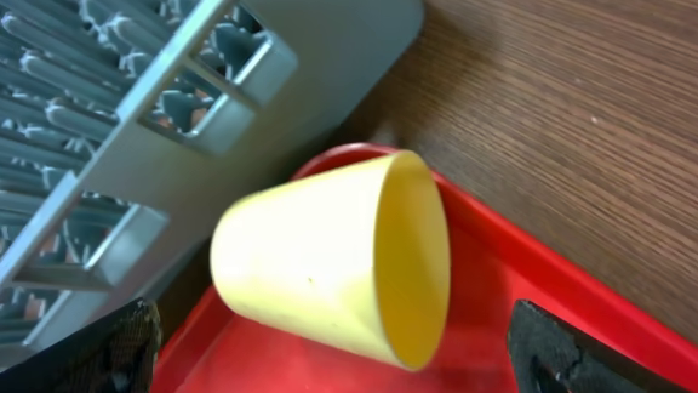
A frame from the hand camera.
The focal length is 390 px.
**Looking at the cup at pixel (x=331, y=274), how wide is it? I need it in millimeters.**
Maybe 68 mm.

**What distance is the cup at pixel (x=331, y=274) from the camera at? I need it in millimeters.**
The camera is 124 mm from the cup at pixel (x=331, y=274).

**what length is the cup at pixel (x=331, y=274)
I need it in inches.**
About 3.8 in, I think.

